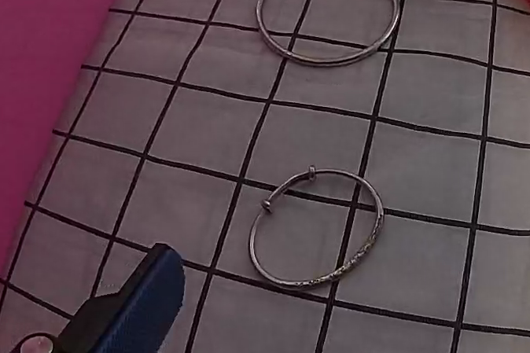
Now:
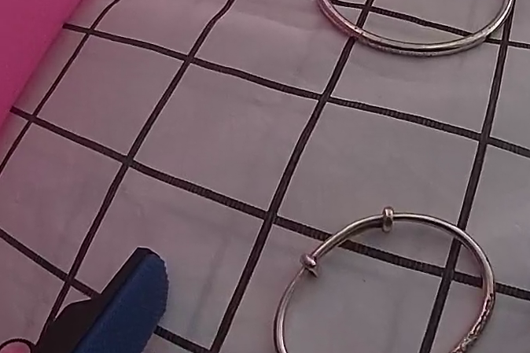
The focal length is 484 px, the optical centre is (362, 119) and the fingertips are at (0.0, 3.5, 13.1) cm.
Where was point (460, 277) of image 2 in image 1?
[361, 206]
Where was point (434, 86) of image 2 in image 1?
[341, 86]
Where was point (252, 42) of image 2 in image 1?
[218, 67]
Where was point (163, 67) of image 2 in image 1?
[159, 90]
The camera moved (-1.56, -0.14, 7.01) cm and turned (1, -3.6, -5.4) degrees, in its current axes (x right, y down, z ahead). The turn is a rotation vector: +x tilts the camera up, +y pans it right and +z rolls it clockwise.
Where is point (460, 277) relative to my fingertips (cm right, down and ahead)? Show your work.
In image 1: (361, 206)
Lens distortion: too large to triangulate
Estimated depth: about 10.8 cm
Right of the camera: about 2.3 cm
Down from the camera: about 3.7 cm
From the fingertips = (right, down, depth) - fingertips = (2.3, 3.7, 10.8) - (0.0, 3.5, 13.1) = (2.3, 0.2, -2.3) cm
Between the fingers? maybe
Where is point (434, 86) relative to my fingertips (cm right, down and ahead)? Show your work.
In image 1: (341, 86)
Lens distortion: small
With the camera's turn undone = (341, 86) rotated by (-1, 3.6, 5.4) degrees = (374, 94)
Shift in x = 374 - 434 = -60 px
Pixels from centre = 374 - 362 = 12 px
Depth = (focal length * move right - pixels from centre * move ahead) / shift = (484 * (-1.56) - 12 * 7.01) / (-60) = (-755.04 - 84.12) / (-60) = -839.16 / (-60) = 14.0 cm
Right of the camera = (x - centre x) * depth / focal length = (434 - 362) * 14.0 / 484 = 2.1 cm
Down from the camera = (y - centre y) * depth / focal length = (86 - 119) * 14.0 / 484 = -1.0 cm
From the fingertips = (right, down, depth) - fingertips = (2.1, -1.0, 14.0) - (0.0, 3.5, 13.1) = (2.1, -4.5, 0.9) cm
Between the fingers? no
